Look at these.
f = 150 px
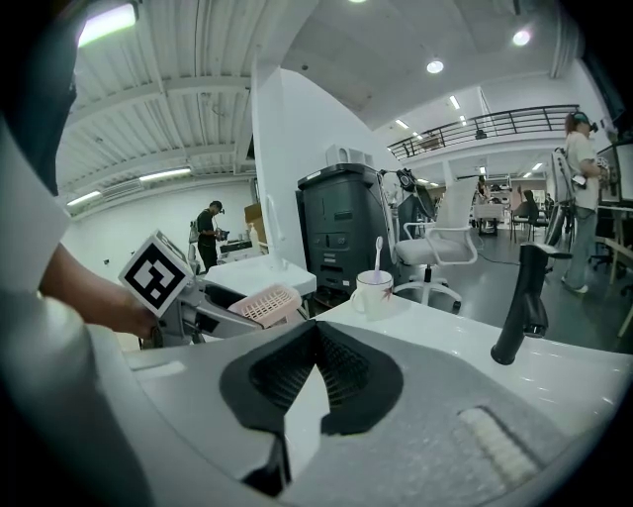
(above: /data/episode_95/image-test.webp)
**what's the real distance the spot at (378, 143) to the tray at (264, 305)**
13.1 ft.

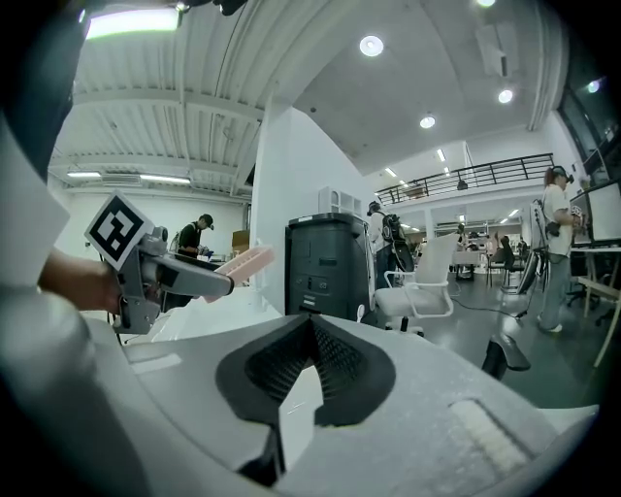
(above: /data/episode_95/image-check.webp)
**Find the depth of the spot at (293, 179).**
7.2 ft.

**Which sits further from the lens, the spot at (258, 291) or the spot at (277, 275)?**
The spot at (277, 275).

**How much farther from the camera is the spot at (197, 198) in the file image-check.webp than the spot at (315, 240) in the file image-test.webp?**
7.0 ft.

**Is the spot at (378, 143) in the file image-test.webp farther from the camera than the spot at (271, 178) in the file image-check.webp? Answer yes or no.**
Yes.

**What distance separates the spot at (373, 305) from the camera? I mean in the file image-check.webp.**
3.7 ft.

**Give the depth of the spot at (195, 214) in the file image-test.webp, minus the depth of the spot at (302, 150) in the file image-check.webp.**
2.8 ft.

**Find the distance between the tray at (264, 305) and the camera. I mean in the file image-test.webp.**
0.8 ft.

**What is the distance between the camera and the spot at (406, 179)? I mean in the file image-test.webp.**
5.0 ft.

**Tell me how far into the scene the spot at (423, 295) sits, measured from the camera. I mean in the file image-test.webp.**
2.9 ft.

